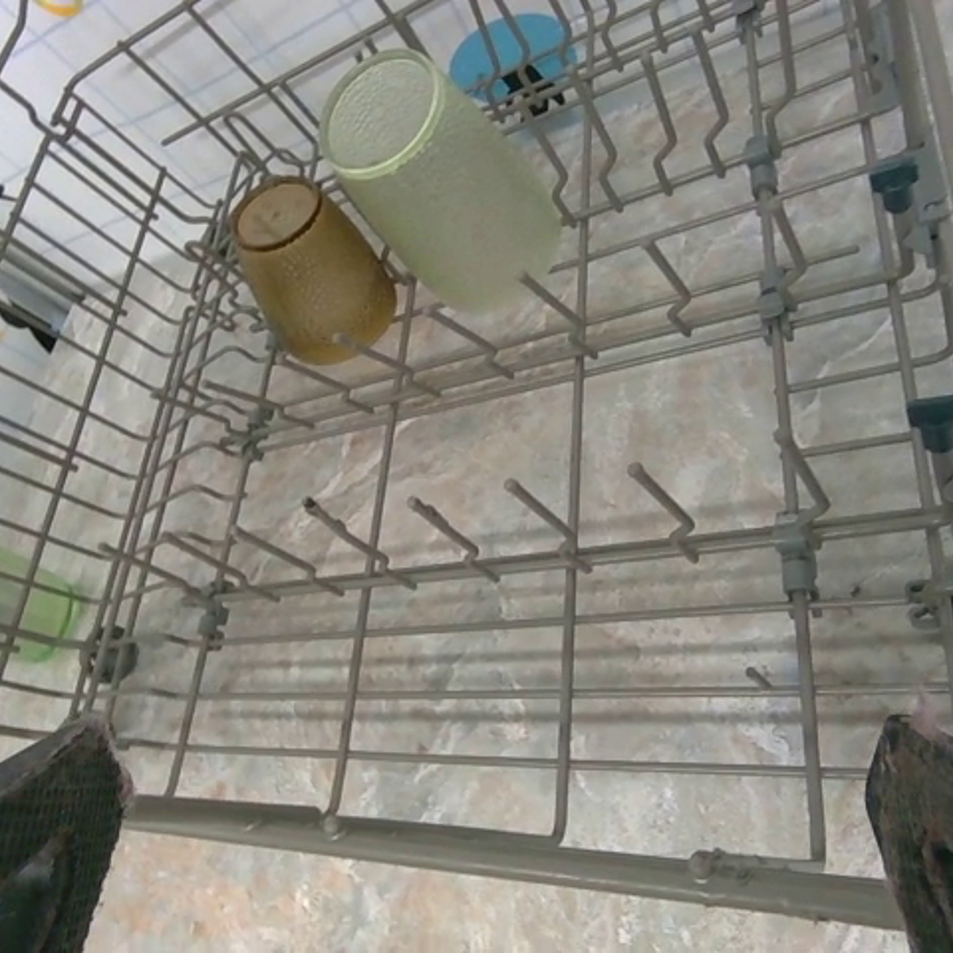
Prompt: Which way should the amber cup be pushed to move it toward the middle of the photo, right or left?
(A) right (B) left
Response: (A) right

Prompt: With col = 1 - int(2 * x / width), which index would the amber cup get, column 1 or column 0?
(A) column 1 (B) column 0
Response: (A) column 1

